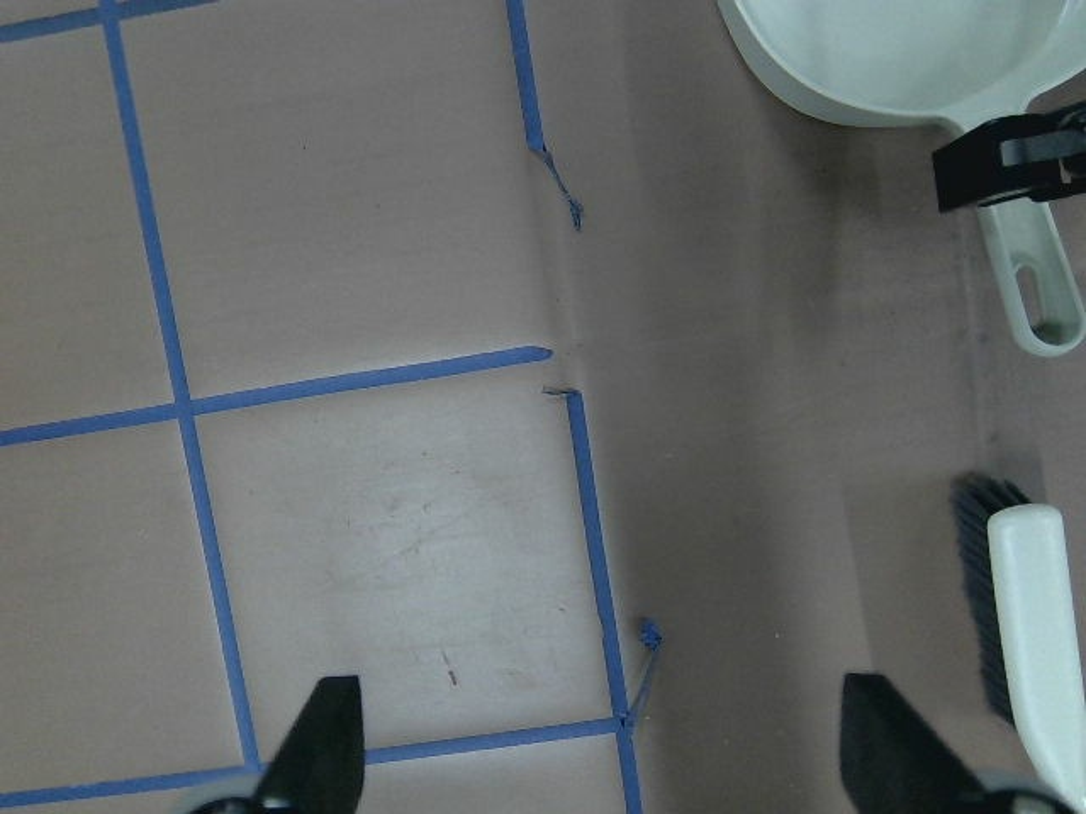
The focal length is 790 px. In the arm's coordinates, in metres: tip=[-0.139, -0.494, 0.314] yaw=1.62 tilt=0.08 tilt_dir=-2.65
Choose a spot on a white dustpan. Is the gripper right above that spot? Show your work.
White dustpan: pixel (861, 63)
Where the gripper would land: (590, 481)
Gap right in the picture ≈ 0.161 m
Gap up in the picture ≈ 0.240 m
Picture right, in the arm's axes = (cos(yaw), sin(yaw)) = (cos(1.62), sin(1.62)) = (-0.049, 0.999)
Picture up, in the arm's axes = (-sin(yaw), cos(yaw)) = (-0.999, -0.049)
Move = gap right × picture right + gap up × picture up = 0.161 × (-0.049, 0.999) + 0.240 × (-0.999, -0.049) = (-0.248, 0.149) m
Goal = tip + move = (-0.139, -0.494) + (-0.248, 0.149) = (-0.387, -0.345) m
Length of the move = √((-0.248)² + 0.149²) = 0.289 m
Lined up (within 0.02 m)? 0.289 ≥ 0.02, so no
